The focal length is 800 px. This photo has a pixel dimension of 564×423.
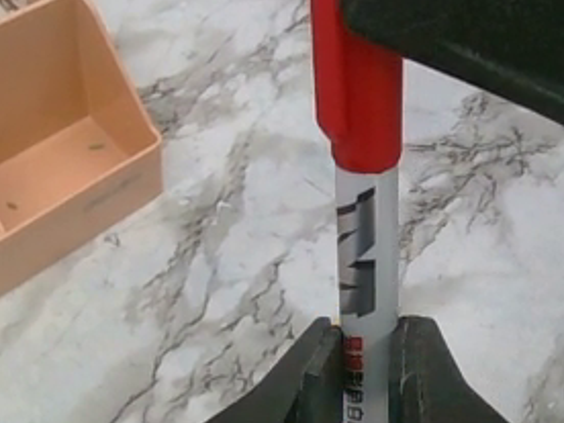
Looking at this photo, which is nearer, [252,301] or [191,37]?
[252,301]

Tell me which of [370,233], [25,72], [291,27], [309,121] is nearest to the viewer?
[370,233]

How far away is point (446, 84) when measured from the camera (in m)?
0.49

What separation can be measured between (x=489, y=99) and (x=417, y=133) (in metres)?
0.06

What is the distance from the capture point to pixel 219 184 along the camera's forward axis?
1.425 ft

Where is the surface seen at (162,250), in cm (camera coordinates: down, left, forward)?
(1.9, 5.7, 40.9)

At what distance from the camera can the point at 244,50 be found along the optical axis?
489 millimetres

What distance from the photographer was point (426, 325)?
13.7 cm

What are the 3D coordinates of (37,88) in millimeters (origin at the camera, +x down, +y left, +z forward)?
(-58, 114, 404)

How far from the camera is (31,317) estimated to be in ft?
1.26

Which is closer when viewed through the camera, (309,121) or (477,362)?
(477,362)

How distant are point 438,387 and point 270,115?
37.0 centimetres

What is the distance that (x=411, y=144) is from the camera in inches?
18.30

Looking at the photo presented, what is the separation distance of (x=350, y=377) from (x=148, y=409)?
0.24 m

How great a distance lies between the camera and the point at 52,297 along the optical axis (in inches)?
15.34

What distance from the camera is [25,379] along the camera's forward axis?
367 millimetres

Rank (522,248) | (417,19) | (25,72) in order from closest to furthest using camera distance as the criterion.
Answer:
(417,19)
(25,72)
(522,248)

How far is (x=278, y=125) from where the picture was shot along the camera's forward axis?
460mm

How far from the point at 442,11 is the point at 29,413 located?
30.7 centimetres

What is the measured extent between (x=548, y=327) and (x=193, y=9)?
0.28 meters

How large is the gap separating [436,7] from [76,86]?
0.34 meters

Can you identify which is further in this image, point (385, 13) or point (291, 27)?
point (291, 27)

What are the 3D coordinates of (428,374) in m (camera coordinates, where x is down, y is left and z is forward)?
(0.023, -0.020, 0.109)
